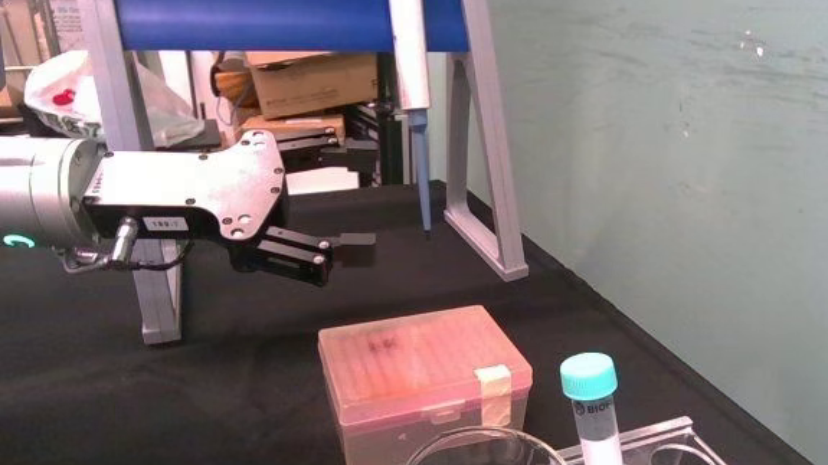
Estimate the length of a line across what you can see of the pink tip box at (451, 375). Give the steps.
Actual size ≈ 12.0 cm
Edges: (332, 405), (525, 358)
Size in the image = √((525 - 332)² + (405 - 358)²) = 199 px
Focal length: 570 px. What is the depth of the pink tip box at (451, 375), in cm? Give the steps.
Depth = focal length · actual size / size in the image = 570 · 12.0 / 199 = 34.4 cm
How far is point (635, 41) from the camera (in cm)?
80.6
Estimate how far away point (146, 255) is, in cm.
35.4
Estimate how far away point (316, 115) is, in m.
1.719
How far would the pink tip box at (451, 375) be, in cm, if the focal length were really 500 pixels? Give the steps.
Depth = focal length · actual size / size in the image = 500 · 12.0 / 199 = 30.2 cm
